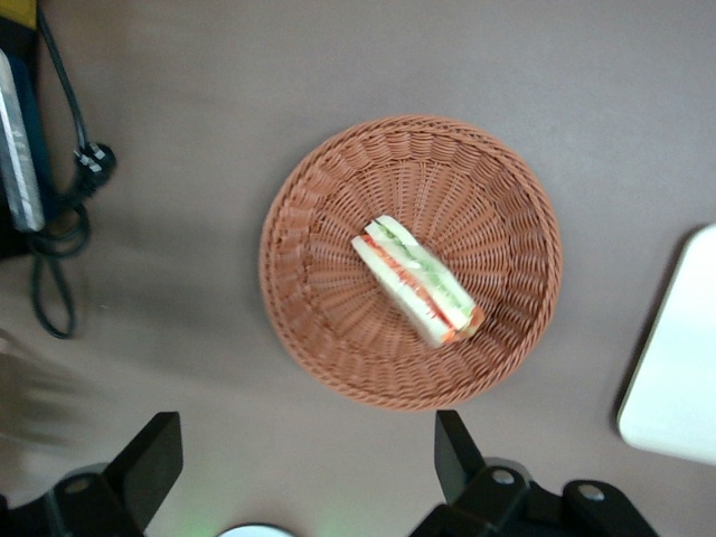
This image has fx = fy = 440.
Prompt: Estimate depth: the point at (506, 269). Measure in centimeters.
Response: 46.1 centimeters.

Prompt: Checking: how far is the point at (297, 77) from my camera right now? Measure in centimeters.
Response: 43.5 centimeters.

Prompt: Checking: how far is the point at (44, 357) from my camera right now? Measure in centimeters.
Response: 52.0 centimeters.

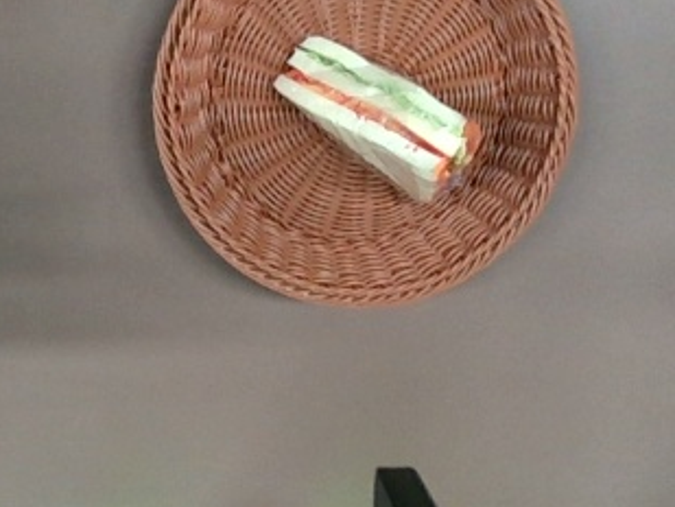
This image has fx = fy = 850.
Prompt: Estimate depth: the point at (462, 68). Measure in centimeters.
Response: 63.0 centimeters.

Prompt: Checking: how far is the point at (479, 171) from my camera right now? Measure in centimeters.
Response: 65.2 centimeters.

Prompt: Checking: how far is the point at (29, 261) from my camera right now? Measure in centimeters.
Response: 64.8 centimeters.

